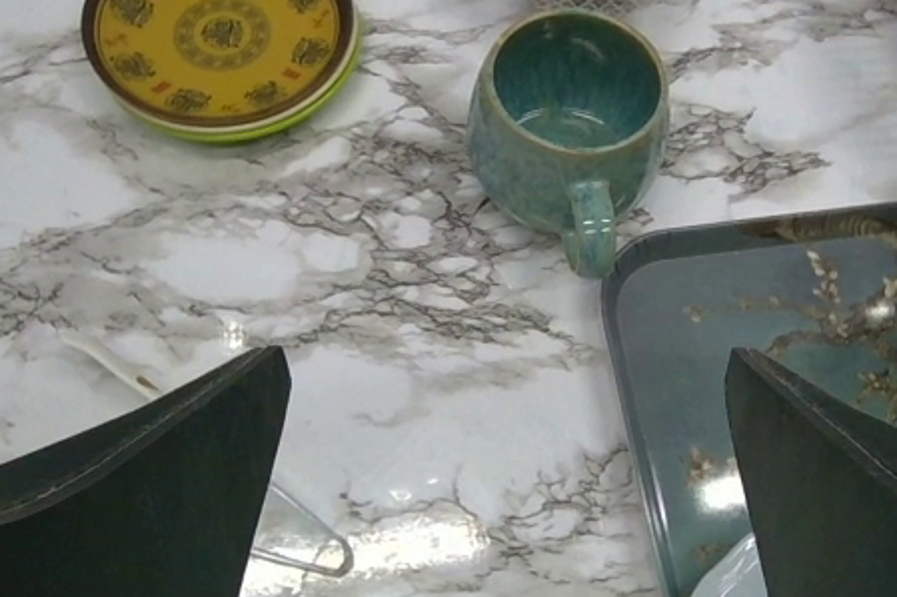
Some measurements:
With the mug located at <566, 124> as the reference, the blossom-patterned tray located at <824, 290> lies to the right in the picture.
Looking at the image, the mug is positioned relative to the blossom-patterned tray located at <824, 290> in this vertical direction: up.
